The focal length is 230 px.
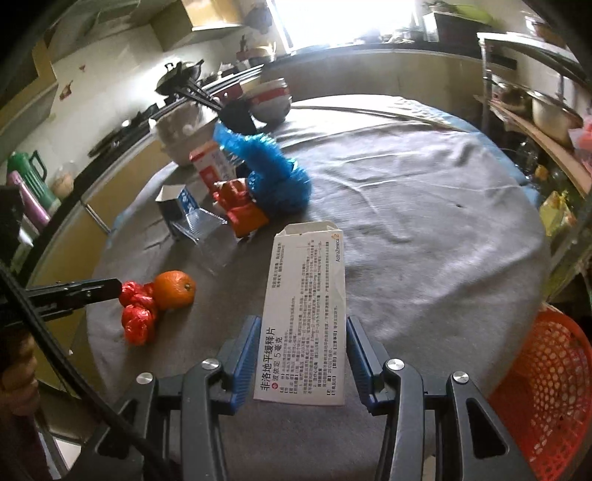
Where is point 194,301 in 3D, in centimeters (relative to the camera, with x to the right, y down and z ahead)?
(-10.9, 6.3, 22.1)

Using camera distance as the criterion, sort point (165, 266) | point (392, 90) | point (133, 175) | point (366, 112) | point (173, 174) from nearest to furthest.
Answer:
point (165, 266) < point (366, 112) < point (173, 174) < point (133, 175) < point (392, 90)

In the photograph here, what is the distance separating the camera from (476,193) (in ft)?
0.68

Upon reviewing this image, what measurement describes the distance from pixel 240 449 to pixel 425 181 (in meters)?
0.33

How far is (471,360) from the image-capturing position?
4.21 inches

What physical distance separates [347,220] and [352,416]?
7.21 inches

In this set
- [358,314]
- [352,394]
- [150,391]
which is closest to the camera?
[150,391]

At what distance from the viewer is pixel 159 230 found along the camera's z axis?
13.83 inches

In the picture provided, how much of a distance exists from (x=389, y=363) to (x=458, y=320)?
10.5 cm

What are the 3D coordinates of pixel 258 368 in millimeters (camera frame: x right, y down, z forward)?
(-19, 62, 97)

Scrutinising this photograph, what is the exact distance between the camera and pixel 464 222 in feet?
0.62

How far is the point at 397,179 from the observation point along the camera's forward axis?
0.846 ft

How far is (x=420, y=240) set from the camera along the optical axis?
0.629 feet

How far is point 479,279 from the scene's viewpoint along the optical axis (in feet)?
0.47

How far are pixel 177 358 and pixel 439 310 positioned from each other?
23.6 cm

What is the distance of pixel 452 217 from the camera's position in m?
0.20

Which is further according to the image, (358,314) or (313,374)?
(358,314)

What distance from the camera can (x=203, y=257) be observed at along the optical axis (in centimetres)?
26.6

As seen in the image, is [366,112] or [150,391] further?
[366,112]

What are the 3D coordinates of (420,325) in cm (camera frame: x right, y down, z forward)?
(9.1, 6.0, 14.0)

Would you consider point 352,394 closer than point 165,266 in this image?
Yes

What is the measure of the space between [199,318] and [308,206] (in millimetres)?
173

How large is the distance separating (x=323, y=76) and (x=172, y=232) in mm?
1452
